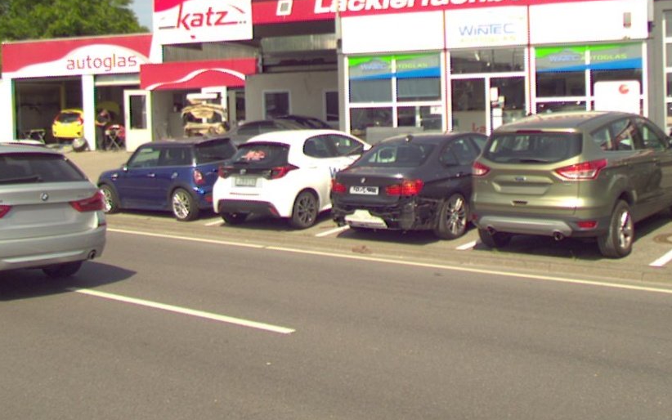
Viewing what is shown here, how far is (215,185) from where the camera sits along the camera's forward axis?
534 inches

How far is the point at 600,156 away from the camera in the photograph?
30.7 ft

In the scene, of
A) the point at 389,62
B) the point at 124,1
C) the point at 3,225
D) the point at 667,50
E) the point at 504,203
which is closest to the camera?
the point at 3,225

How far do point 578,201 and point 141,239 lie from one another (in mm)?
4977

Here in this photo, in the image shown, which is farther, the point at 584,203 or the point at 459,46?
the point at 459,46

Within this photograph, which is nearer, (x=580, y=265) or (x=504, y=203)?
(x=580, y=265)

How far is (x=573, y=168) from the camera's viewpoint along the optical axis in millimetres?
9418

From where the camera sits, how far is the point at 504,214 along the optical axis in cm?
987

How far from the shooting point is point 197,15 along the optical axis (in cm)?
2217

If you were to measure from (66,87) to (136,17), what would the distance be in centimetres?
1072

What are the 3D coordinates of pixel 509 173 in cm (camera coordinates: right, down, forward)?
(207, -43, 984)

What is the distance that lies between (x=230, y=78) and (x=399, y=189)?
2081 cm

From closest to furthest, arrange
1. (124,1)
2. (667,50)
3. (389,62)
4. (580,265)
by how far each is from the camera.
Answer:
(580,265) < (667,50) < (389,62) < (124,1)

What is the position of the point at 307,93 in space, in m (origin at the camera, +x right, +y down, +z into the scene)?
(-1.00, -4.01, 28.65)

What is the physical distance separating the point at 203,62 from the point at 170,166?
2320 centimetres

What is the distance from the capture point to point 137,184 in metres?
7.19

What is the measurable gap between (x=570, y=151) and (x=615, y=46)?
36.1 ft

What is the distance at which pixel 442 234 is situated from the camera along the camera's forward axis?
37.6 ft

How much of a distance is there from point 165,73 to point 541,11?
16.6m

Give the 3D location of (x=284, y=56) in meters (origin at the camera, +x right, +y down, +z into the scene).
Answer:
(-1.94, -5.59, 30.15)

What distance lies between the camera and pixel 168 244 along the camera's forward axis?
24.1 feet

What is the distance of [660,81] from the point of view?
19.2 meters

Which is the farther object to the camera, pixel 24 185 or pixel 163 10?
pixel 163 10
